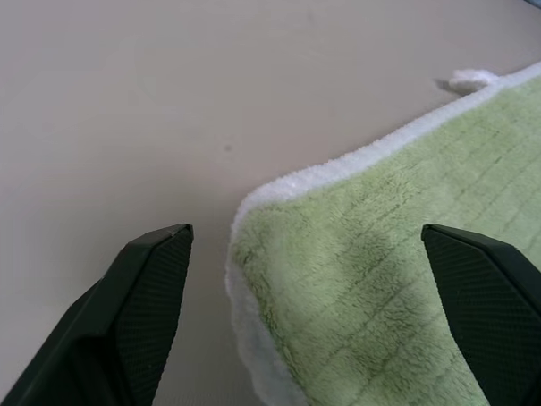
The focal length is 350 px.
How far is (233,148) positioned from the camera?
145 mm

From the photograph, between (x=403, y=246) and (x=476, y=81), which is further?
(x=476, y=81)

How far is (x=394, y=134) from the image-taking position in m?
0.167

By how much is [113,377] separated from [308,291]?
63mm

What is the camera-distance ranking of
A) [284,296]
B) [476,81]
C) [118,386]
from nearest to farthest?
1. [118,386]
2. [284,296]
3. [476,81]

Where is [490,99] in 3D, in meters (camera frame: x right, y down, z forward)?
(0.128, -0.060, 0.202)

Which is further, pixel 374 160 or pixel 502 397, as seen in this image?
pixel 374 160

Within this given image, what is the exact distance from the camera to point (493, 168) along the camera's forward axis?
17.0 cm

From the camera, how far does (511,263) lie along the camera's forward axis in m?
0.070

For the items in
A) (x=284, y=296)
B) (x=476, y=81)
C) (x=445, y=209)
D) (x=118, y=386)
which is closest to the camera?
(x=118, y=386)

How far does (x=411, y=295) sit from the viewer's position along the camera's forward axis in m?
0.118

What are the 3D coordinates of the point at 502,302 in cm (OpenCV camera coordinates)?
(4.5, 2.0, 6.8)

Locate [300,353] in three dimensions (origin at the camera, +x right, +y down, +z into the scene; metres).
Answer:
(0.009, 0.043, 0.099)

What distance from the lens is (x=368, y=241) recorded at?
126 millimetres

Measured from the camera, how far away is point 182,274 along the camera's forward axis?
0.093 metres

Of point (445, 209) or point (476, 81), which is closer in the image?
point (445, 209)

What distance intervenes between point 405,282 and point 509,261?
0.052m

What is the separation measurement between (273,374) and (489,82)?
215 mm

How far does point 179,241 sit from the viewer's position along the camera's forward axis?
9.1cm

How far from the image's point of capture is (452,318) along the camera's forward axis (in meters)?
0.088

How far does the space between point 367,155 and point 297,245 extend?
0.059 metres

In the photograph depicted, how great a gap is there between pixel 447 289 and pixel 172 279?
7.0cm

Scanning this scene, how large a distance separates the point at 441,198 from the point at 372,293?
0.060m
